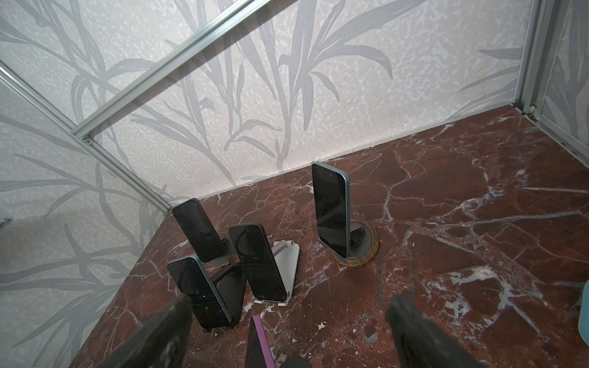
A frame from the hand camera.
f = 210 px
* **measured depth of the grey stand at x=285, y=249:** 44.6 cm
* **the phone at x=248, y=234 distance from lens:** 34.7 cm
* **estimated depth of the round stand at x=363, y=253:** 36.4 cm
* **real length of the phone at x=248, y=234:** 14.8 cm
